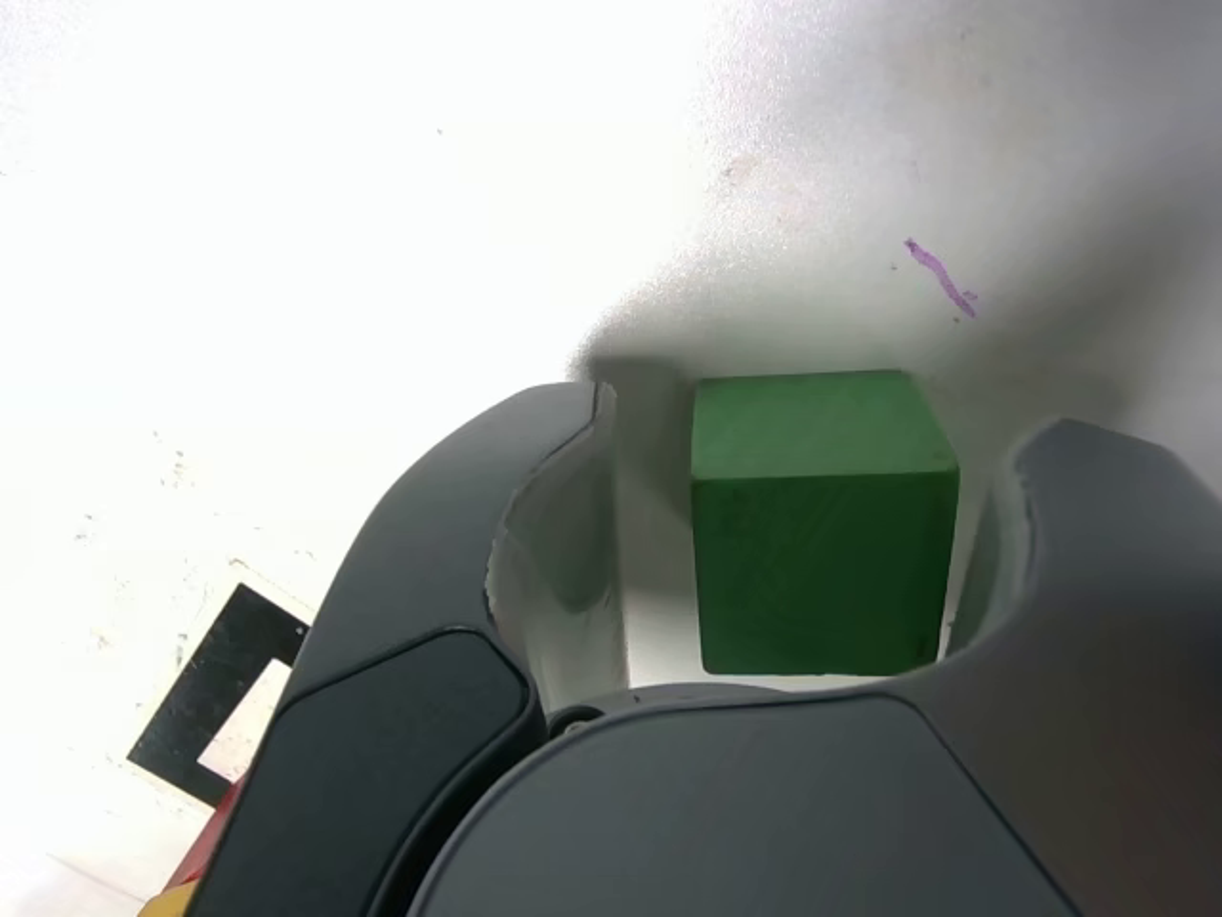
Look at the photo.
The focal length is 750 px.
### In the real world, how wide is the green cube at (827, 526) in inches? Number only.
1.6

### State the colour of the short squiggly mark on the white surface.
The short squiggly mark is purple.

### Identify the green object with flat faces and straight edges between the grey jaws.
It is a green cube-shaped block.

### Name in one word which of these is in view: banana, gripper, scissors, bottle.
Gripper

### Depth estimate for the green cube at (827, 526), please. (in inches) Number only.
4.5

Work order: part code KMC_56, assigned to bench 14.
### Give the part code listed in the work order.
The part code listed is KMC_56.

